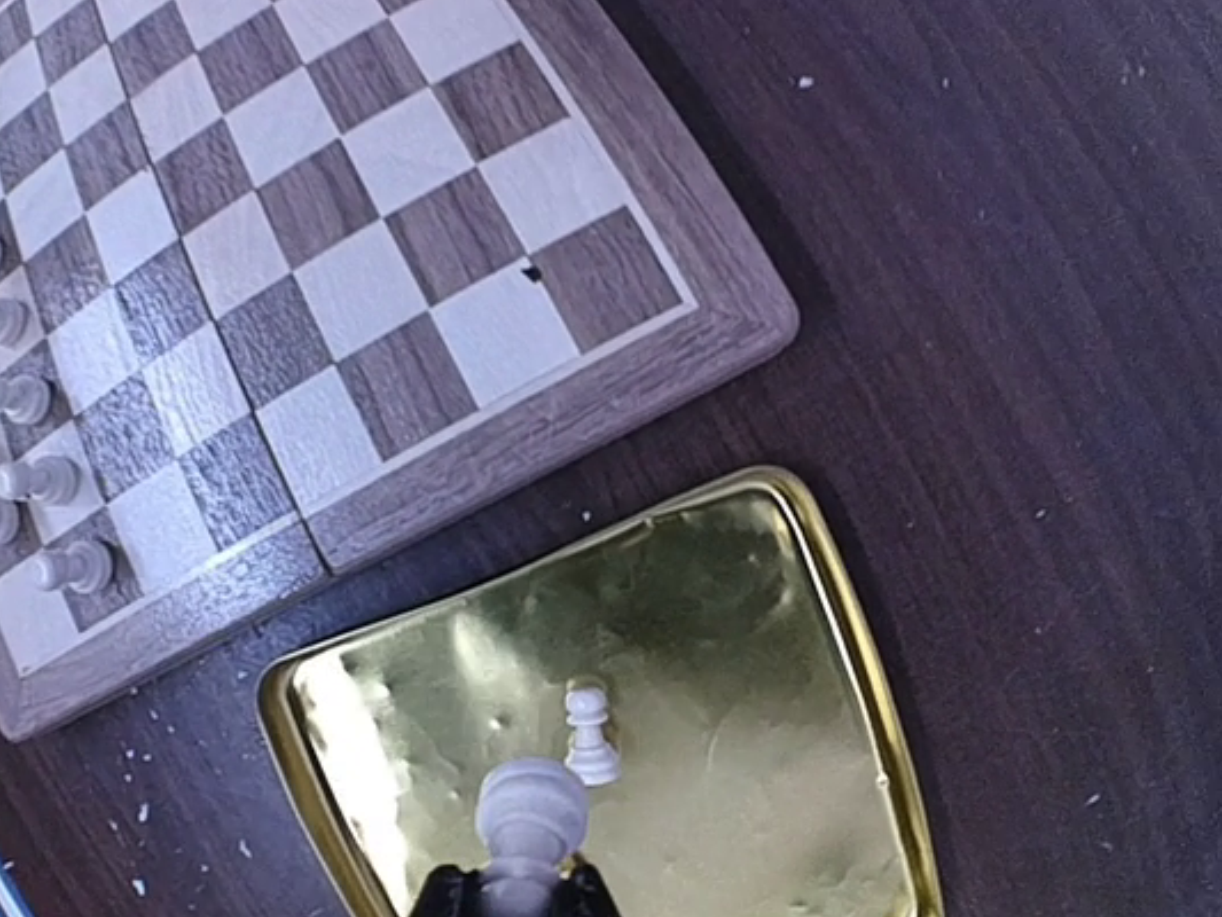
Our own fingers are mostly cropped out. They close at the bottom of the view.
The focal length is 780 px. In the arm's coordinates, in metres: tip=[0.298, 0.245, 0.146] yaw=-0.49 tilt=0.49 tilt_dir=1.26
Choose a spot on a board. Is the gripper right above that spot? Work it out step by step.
Board: pixel (367, 234)
Spot straight below the gripper: (557, 695)
Gap right in the image ≈ -0.049 m
Gap up in the image ≈ 0.130 m
Image right, in the arm's axes = (cos(yaw), sin(yaw)) = (cos(-0.49), sin(-0.49)) = (0.882, -0.471)
Image up, in the arm's axes = (-sin(yaw), cos(yaw)) = (0.471, 0.882)
Move = gap right × image right + gap up × image up = -0.049 × (0.882, -0.471) + 0.130 × (0.471, 0.882) = (0.018, 0.138) m
Goal = tip + move = (0.298, 0.245) + (0.018, 0.138) = (0.316, 0.383) m
Distance to move = √(0.018² + 0.138²) = 0.139 m
Lined up (within 0.02 m)? 0.139 ≥ 0.02, so no
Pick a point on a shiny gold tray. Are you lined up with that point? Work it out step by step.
Shiny gold tray: pixel (760, 842)
Spot straight below the gripper: (557, 695)
Gap right in the image ≈ 0.062 m
Gap up in the image ≈ -0.051 m
Image right, in the arm's axes = (cos(yaw), sin(yaw)) = (cos(-0.49), sin(-0.49)) = (0.882, -0.471)
Image up, in the arm's axes = (-sin(yaw), cos(yaw)) = (0.471, 0.882)
Move = gap right × image right + gap up × image up = 0.062 × (0.882, -0.471) + (-0.051) × (0.471, 0.882) = (0.031, -0.074) m
Goal = tip + move = (0.298, 0.245) + (0.031, -0.074) = (0.329, 0.171) m
Distance to move = √(0.031² + (-0.074)²) = 0.080 m
Lined up (within 0.02 m)? 0.080 ≥ 0.02, so no
